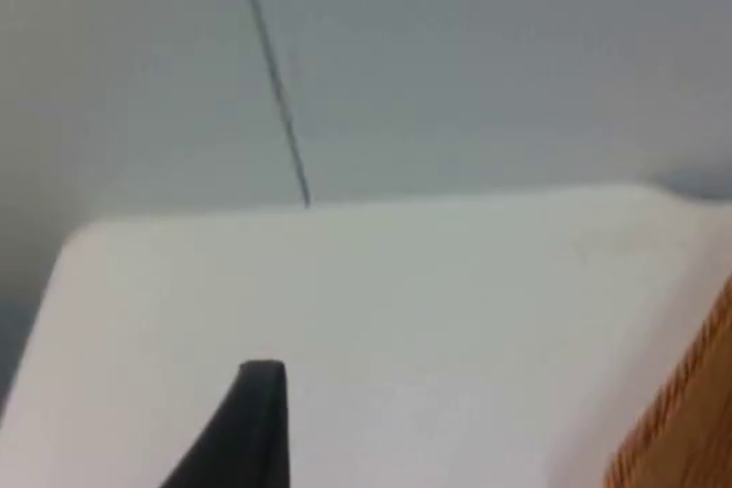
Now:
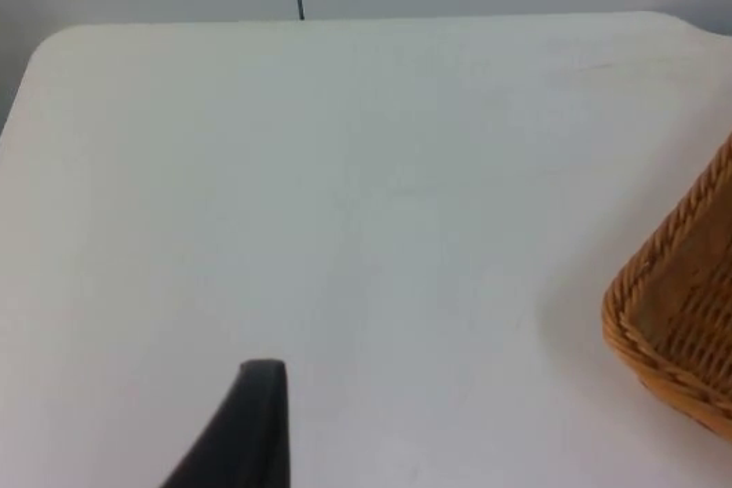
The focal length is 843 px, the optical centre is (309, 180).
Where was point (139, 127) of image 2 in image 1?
[162, 313]
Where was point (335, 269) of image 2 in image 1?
[352, 450]
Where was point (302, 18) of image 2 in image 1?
[307, 202]
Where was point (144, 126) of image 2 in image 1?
[166, 311]
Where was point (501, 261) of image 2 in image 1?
[509, 434]
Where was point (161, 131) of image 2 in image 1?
[182, 316]
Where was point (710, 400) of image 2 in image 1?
out of view
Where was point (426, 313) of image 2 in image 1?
out of view
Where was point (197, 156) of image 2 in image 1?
[217, 339]
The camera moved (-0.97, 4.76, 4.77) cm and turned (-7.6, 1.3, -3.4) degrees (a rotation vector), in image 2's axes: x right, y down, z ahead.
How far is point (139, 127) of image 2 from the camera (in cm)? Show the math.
Same point in image 1: (162, 313)
Lens distortion: small
Without the rotation = (162, 313) rotated by (7.6, -1.3, 3.4) degrees = (140, 191)
Parallax in y = 191 − 127 = 64 px
Pixels from centre = 191 − 180 = 11 px
Depth = (focal length × move down − pixels from centre × move ahead) ÷ parallax = (843 × 4.76 − 11 × 4.77) ÷ 64 = (4012.68 − 52.47) ÷ 64 = 3960.21 ÷ 64 = 61.9 cm
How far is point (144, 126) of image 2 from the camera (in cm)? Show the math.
Same point in image 1: (166, 311)
Lens distortion: small
Without the rotation = (166, 311) rotated by (7.6, -1.3, 3.4) degrees = (144, 189)
Parallax in y = 189 − 126 = 63 px
Pixels from centre = 189 − 180 = 9 px
Depth = (focal length × move down − pixels from centre × move ahead) ÷ parallax = (843 × 4.76 − 9 × 4.77) ÷ 63 = (4012.68 − 42.93) ÷ 63 = 3969.75 ÷ 63 = 63.0 cm
